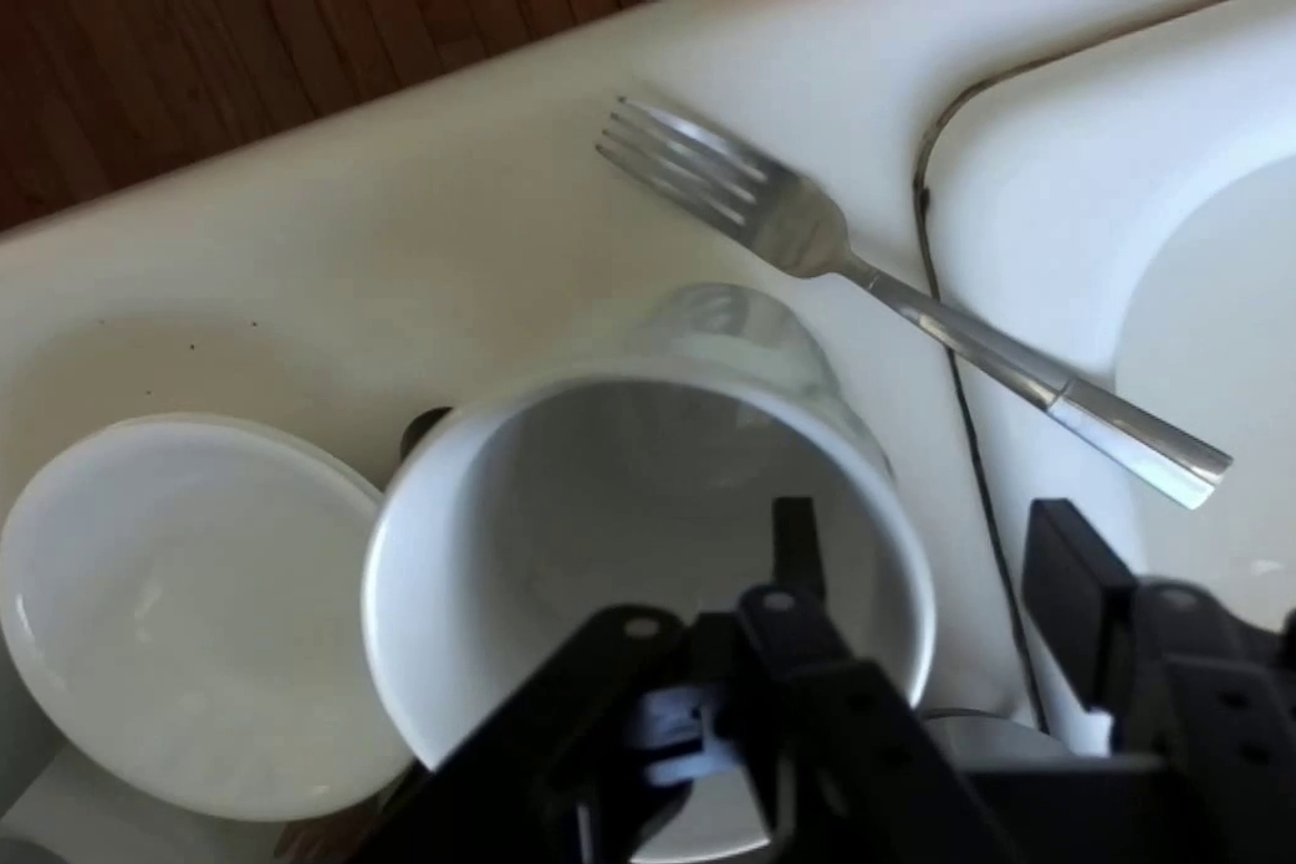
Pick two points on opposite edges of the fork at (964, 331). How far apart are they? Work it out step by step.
Real size ≈ 20.3 cm
Edge pixels: (613, 110), (1213, 487)
Apparent size = √((1213 − 613)² + (487 − 110)²) = 709 px
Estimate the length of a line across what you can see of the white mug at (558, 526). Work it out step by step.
Real size ≈ 8.3 cm
Edge pixels: (368, 553), (889, 482)
Apparent size = √((889 − 368)² + (553 − 482)²) = 526 px
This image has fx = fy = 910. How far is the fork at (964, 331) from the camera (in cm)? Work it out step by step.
Depth = focal length × real size / apparent size = 910 × 20.3 / 709 = 26.1 cm
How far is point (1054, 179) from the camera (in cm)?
25.0
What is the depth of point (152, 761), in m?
0.293
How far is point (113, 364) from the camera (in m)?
0.290
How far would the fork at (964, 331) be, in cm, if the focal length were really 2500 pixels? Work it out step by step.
Depth = focal length × real size / apparent size = 2500 × 20.3 / 709 = 71.6 cm
